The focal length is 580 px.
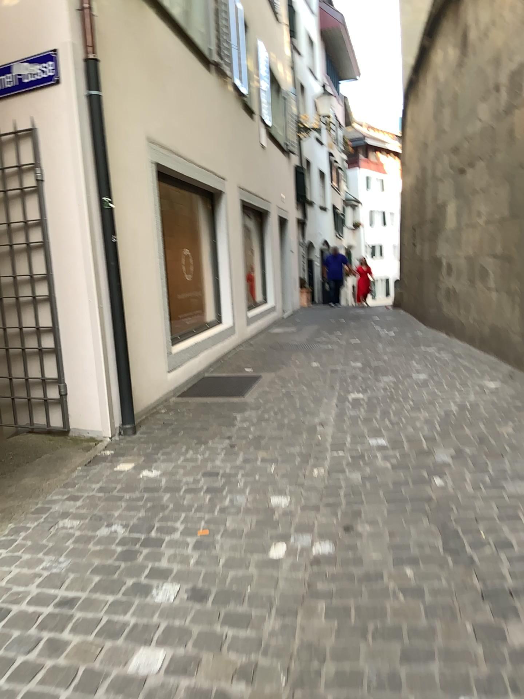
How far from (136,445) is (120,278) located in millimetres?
1186

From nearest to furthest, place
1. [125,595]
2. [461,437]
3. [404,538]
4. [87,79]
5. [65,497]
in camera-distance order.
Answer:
[125,595]
[404,538]
[65,497]
[461,437]
[87,79]

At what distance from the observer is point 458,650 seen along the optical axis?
5.80ft

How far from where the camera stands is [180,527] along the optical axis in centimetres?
267

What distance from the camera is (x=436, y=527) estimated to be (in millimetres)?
2525

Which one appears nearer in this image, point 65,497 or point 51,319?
point 65,497

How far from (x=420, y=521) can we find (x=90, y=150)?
3033mm

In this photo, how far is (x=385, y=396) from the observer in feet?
15.6

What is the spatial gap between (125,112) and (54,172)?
3.17 ft

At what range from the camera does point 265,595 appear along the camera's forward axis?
214cm

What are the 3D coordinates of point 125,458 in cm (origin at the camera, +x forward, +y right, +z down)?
(366, -85, 74)

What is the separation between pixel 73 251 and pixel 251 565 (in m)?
2.53

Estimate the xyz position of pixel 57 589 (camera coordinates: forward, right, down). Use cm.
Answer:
(219, -77, 93)

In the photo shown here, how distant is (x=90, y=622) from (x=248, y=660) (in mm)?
582

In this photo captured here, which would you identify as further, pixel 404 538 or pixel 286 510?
pixel 286 510

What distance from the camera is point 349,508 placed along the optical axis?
9.17 feet

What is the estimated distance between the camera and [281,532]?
2602 millimetres

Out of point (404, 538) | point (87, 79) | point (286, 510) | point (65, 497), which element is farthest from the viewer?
point (87, 79)

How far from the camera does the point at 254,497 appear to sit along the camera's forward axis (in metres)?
2.99

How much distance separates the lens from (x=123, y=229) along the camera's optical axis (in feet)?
14.3

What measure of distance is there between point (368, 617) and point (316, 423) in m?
2.27

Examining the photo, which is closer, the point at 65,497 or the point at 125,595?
the point at 125,595

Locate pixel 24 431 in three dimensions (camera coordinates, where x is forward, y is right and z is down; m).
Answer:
(4.43, -1.80, 0.68)
